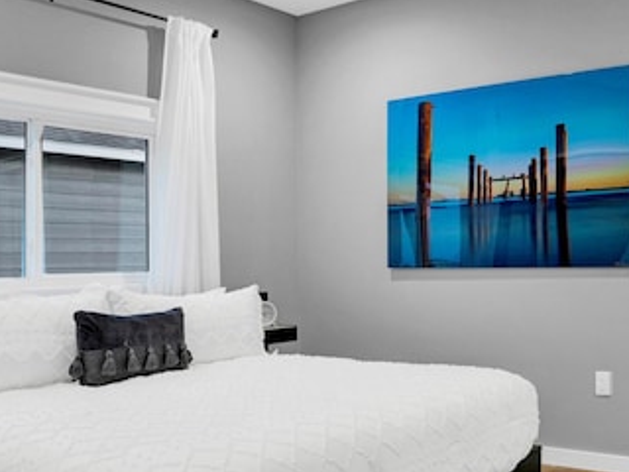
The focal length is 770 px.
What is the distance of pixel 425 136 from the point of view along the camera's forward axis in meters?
4.53

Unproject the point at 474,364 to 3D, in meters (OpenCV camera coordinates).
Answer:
(0.91, 0.73, 4.29)

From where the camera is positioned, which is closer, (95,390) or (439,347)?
(95,390)

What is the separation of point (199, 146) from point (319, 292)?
48.9 inches

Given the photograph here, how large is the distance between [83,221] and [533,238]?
2373 mm

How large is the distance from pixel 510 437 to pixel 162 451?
143 cm

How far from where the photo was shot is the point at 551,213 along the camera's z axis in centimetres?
397

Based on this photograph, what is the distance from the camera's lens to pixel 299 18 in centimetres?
524

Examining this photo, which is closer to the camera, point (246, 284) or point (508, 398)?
point (508, 398)

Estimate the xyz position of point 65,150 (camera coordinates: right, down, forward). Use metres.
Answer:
(-1.25, -0.43, 4.21)

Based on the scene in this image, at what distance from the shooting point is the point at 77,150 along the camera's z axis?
4254 millimetres

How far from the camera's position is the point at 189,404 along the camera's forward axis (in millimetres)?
2649

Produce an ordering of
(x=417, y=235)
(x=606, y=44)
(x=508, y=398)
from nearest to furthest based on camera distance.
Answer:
1. (x=508, y=398)
2. (x=606, y=44)
3. (x=417, y=235)

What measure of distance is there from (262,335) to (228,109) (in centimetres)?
151

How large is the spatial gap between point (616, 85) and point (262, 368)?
222 centimetres

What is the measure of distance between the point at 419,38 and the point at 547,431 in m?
2.39

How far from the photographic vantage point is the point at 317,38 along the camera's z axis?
5.13m

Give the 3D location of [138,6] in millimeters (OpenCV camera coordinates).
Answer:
(-925, -1228, 4425)

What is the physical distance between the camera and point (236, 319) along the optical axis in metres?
3.85

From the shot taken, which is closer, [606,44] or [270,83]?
[606,44]

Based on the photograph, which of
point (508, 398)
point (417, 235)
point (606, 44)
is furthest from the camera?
point (417, 235)

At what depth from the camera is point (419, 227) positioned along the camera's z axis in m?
4.53

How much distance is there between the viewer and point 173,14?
4.58 metres
